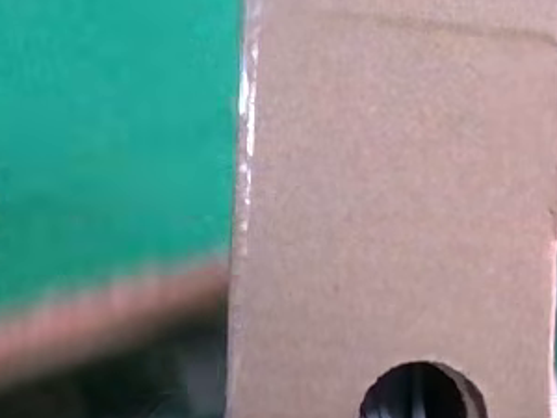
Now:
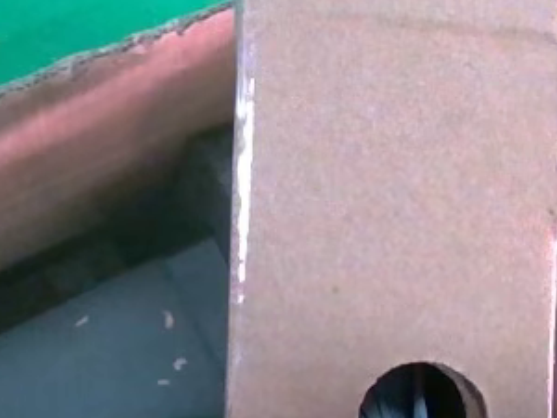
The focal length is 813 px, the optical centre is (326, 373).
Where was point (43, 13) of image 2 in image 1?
[41, 188]
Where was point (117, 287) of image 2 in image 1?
out of view
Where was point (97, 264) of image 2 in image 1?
out of view
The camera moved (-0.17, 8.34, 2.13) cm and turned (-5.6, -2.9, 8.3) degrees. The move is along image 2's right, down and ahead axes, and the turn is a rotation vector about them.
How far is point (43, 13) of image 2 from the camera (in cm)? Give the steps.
In image 1: (41, 188)
Lens distortion: small
With the camera's turn undone = (41, 188) rotated by (5.6, 2.9, -8.3) degrees = (50, 148)
Shift in y = 148 - 13 = 135 px
Pixels from centre = 148 - 373 = -225 px
Depth = (focal length · move down - pixels from centre · move ahead) / shift = (813 · 8.34 - (-225) · 2.13) / 135 = (6780.42 - (-479.25)) / 135 = 7259.67 / 135 = 53.8 cm
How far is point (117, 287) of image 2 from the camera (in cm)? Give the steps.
In image 1: out of view, so can't triangulate
Depth by eye ≈ 57.7 cm
